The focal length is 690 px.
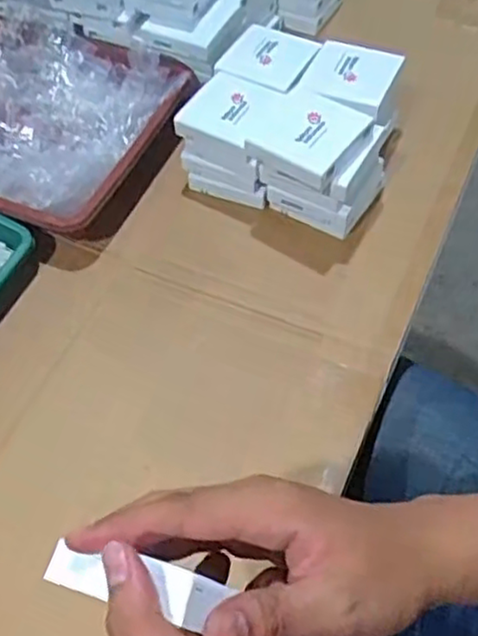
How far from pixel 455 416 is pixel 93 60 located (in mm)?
535

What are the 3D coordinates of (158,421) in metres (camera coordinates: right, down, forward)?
(-0.068, 0.088, 0.586)

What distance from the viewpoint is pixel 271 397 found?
0.592m

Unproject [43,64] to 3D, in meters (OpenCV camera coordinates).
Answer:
(-0.223, -0.290, 0.770)

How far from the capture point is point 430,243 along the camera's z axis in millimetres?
710

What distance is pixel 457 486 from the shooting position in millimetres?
538

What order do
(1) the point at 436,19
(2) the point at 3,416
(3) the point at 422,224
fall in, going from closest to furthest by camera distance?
(2) the point at 3,416 < (3) the point at 422,224 < (1) the point at 436,19

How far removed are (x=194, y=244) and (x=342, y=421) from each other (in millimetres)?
233

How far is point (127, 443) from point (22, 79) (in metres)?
0.453

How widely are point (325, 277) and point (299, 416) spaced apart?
147 mm

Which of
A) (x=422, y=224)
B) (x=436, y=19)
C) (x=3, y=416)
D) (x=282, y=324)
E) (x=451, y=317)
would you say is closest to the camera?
(x=3, y=416)

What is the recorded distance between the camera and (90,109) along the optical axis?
733 mm

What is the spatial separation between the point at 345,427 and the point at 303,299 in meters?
0.134

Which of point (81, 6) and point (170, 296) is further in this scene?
point (81, 6)

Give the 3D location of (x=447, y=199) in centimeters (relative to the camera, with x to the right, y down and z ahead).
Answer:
(22.4, -12.9, 76.1)

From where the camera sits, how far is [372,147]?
0.644m

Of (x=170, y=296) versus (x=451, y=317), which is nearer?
(x=170, y=296)

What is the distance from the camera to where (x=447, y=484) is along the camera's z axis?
0.541 meters

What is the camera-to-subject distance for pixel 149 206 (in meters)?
0.704

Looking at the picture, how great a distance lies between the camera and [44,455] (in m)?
0.570

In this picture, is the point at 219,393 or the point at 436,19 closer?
the point at 219,393

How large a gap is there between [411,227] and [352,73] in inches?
6.43

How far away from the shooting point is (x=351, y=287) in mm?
655
